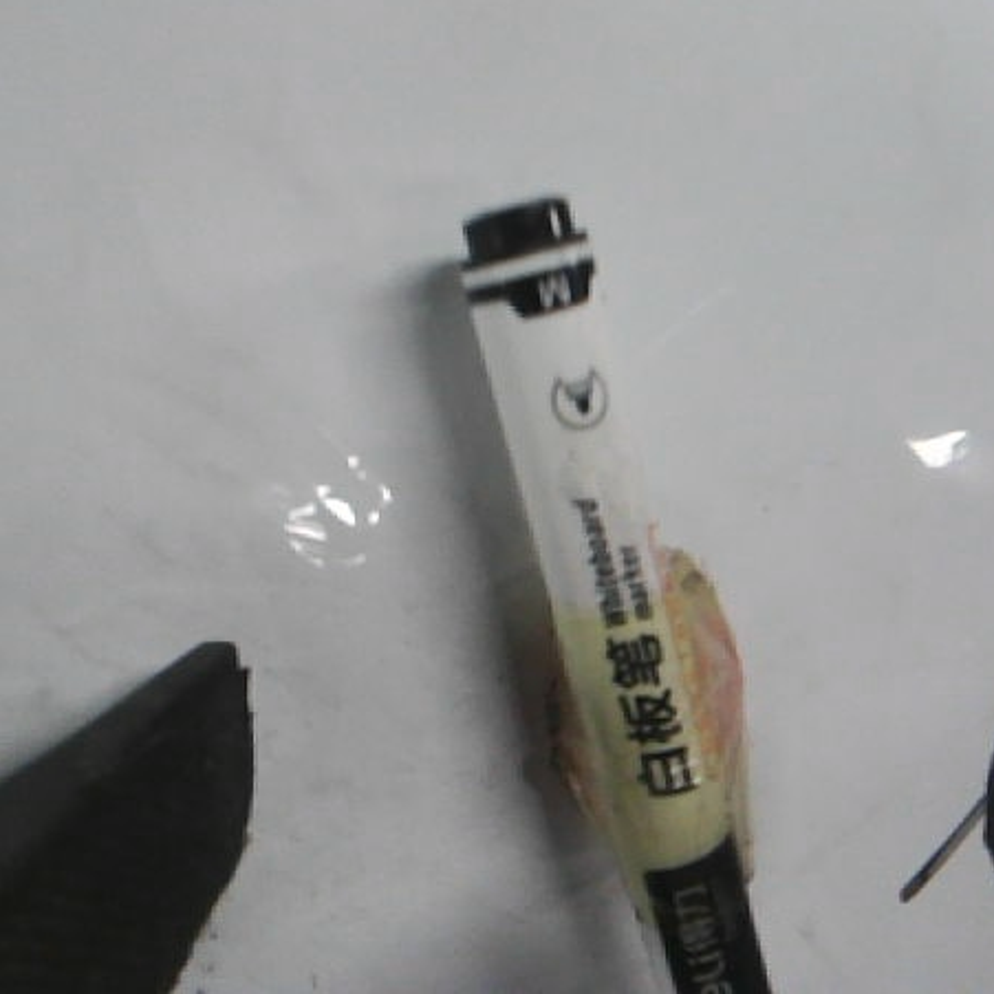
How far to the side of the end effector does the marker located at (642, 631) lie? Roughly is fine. It's 2 millimeters to the right.
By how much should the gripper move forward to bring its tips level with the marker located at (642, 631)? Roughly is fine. Close to 17 millimeters.
